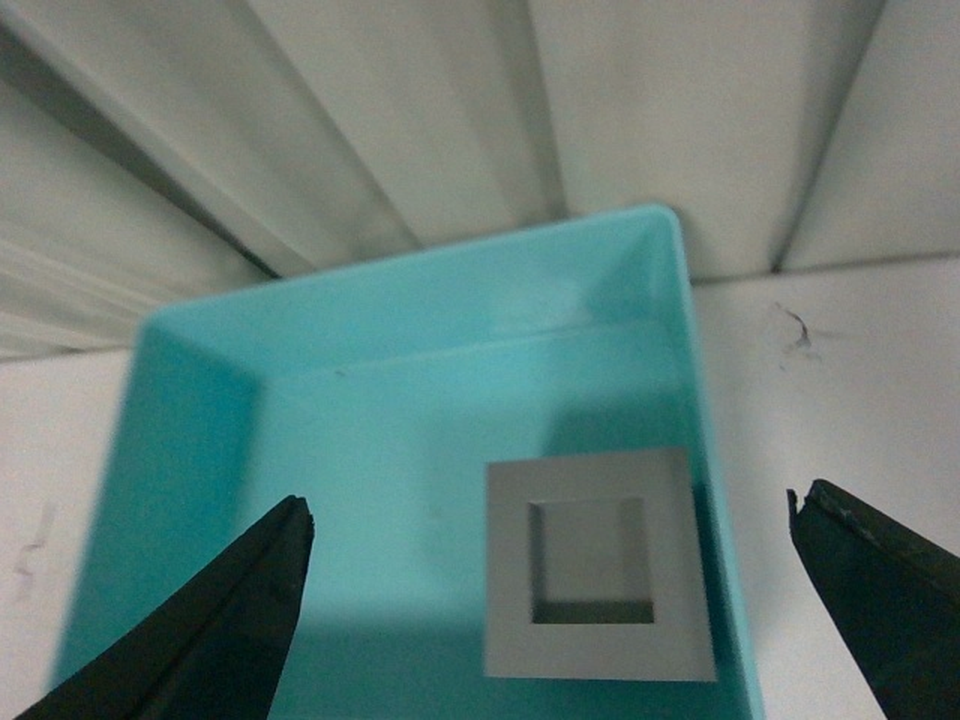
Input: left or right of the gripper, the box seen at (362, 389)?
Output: Left
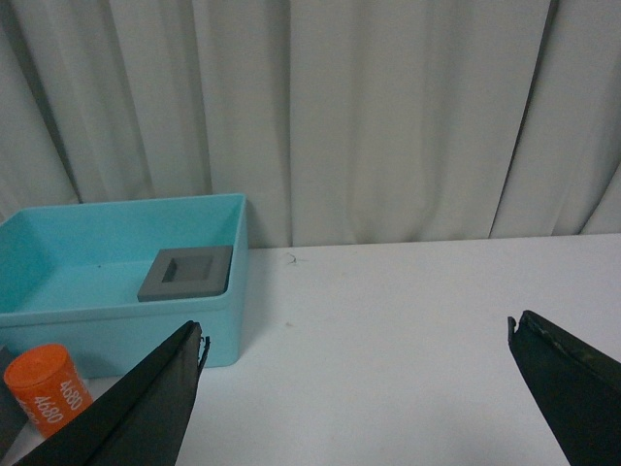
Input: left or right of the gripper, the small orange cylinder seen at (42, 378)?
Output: Left
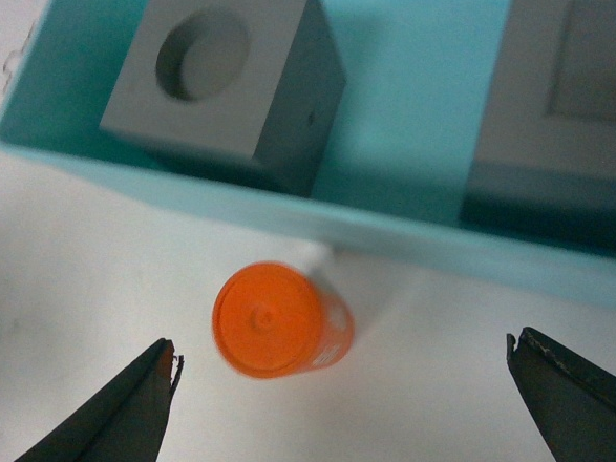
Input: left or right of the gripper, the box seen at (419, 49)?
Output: Right
